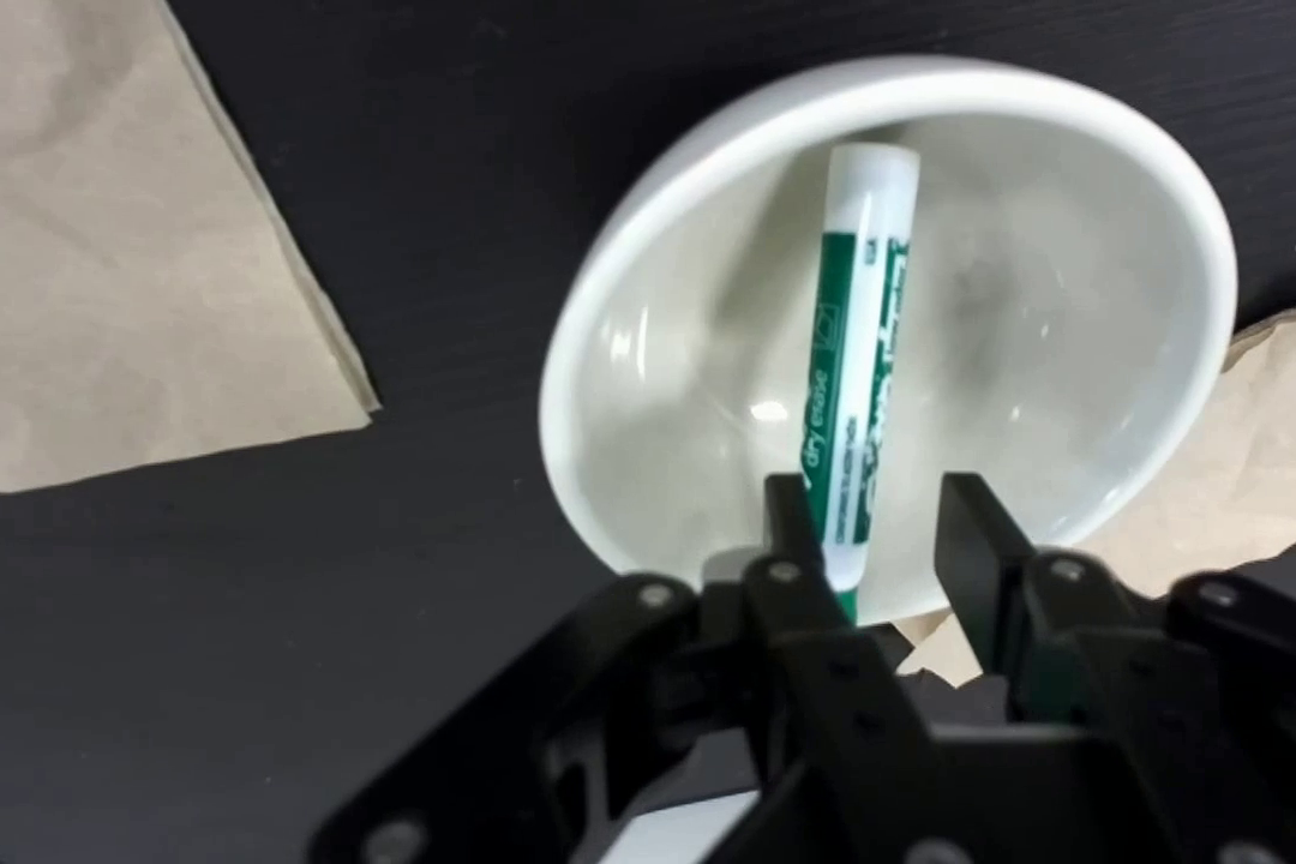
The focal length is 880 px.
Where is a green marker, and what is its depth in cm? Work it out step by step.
Position in the image: (857, 395)
Opposite edges: (808, 376), (890, 385)
Apparent size = √((890 - 808)² + (385 - 376)²) = 82 px
Actual size ≈ 1.6 cm
Distance = focal length · actual size / apparent size = 880 · 1.6 / 82 = 17.2 cm
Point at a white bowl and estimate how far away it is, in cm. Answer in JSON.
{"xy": [957, 85], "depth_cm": 11.6}
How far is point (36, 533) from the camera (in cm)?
23.1
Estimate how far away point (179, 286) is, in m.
0.19
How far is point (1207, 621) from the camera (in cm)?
11.6
